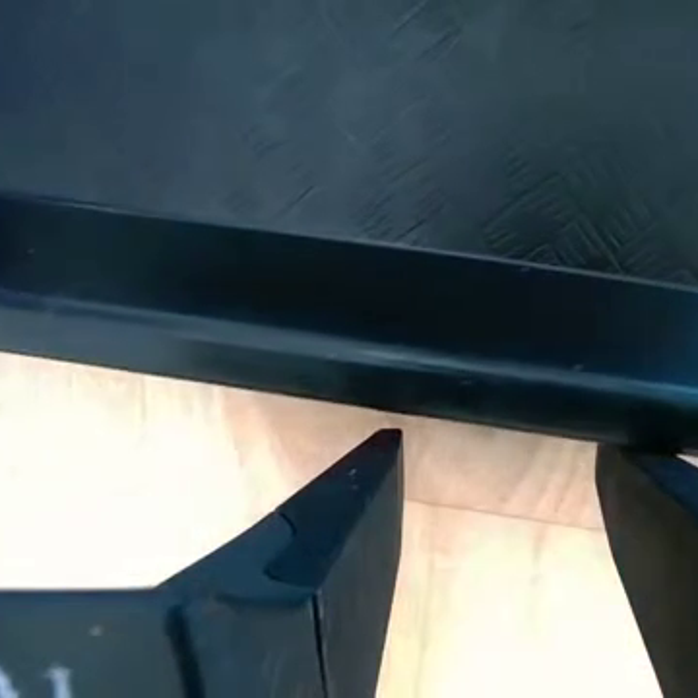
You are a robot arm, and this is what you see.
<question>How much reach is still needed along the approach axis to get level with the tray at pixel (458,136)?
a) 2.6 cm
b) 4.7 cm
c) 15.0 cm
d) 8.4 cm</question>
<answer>a</answer>
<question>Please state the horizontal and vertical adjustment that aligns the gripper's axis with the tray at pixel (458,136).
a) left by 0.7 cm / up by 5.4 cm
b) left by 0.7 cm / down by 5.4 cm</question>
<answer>a</answer>
